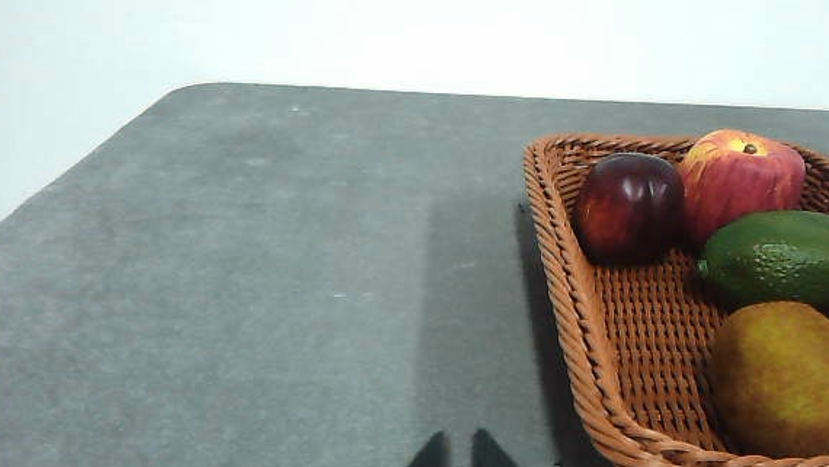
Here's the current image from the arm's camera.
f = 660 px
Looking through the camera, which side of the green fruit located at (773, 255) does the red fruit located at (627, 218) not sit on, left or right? Right.
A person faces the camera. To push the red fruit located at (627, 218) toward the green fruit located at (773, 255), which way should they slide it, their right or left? Left.
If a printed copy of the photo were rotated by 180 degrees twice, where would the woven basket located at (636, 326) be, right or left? Right.
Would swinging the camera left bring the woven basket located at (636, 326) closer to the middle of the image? No.
